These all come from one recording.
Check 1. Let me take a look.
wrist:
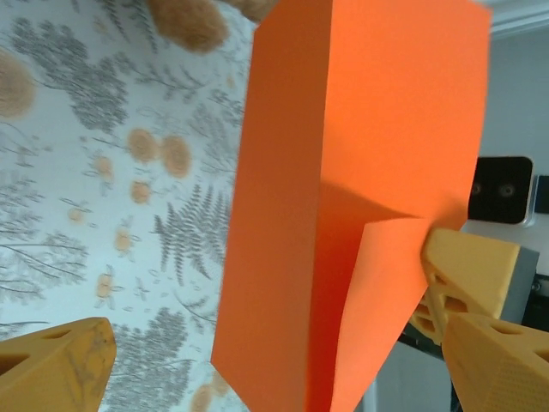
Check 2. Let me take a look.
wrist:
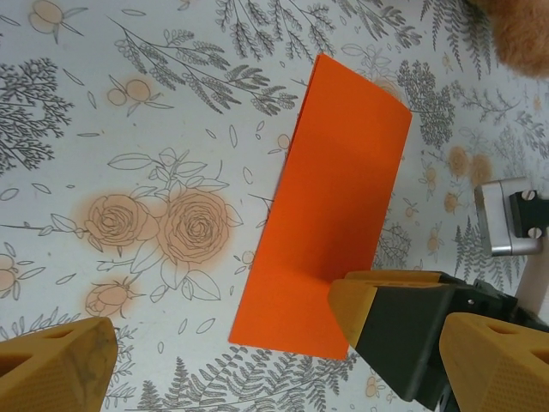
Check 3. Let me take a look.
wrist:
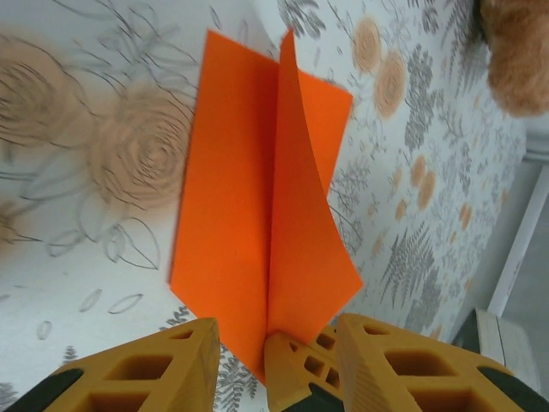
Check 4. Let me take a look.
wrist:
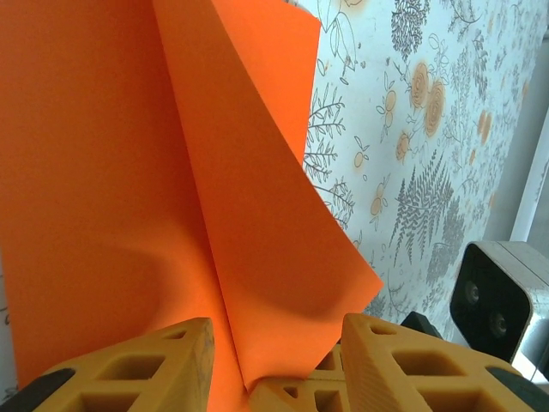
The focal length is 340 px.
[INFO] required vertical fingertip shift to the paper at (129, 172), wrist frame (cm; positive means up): 4.4
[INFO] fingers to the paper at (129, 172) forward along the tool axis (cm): 0.7
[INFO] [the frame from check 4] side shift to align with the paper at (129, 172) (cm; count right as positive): -3.6
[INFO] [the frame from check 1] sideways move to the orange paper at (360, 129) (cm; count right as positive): 2.8
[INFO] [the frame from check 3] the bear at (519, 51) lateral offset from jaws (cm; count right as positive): 18.7
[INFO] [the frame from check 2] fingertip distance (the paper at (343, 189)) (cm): 16.3
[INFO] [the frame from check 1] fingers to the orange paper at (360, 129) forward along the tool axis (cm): 4.6
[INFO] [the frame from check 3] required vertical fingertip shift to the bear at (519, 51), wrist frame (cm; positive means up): 6.9
